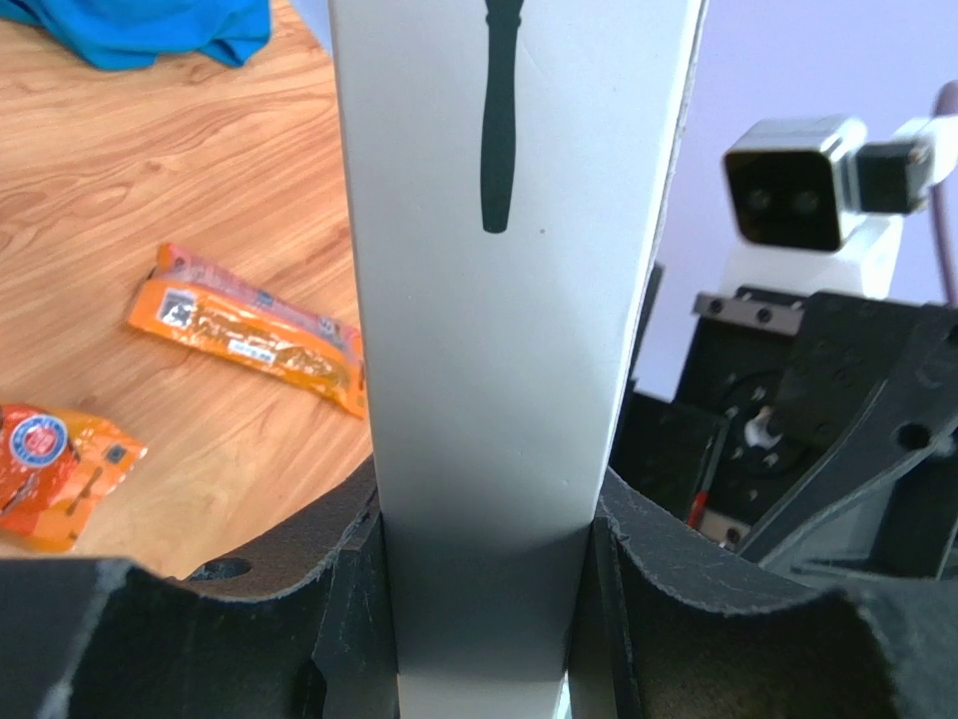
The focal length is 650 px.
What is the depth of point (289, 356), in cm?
45.8
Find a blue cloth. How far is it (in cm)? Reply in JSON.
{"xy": [118, 31], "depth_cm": 44.5}
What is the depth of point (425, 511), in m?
0.096
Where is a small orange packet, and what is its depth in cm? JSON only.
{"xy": [203, 308], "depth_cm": 42.1}
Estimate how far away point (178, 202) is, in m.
0.460
